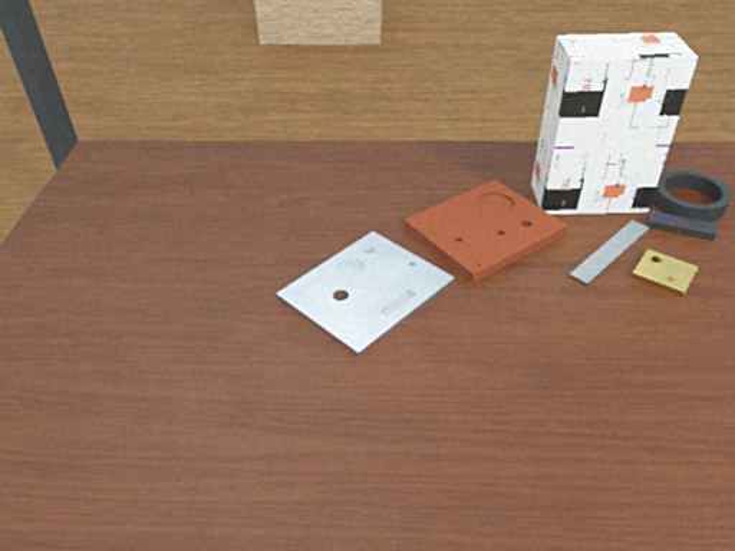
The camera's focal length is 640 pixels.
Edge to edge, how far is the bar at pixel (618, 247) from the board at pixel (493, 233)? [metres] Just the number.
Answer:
0.05
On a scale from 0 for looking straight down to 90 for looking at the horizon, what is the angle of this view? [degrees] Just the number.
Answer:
49
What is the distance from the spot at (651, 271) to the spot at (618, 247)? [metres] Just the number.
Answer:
0.06
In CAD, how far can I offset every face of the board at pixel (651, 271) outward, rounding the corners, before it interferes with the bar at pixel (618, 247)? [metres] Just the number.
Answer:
0.02
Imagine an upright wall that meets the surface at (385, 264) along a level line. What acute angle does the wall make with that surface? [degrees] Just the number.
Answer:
90
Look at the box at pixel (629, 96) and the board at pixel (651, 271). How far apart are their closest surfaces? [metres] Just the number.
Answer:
0.09
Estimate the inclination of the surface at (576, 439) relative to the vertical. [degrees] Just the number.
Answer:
90
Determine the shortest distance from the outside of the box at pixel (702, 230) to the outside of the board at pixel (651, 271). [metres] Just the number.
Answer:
0.06
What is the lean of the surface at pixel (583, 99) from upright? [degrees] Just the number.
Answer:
0
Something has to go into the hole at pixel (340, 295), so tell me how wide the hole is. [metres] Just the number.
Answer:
0.02
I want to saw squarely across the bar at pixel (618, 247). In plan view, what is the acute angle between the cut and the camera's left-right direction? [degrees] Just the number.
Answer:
46
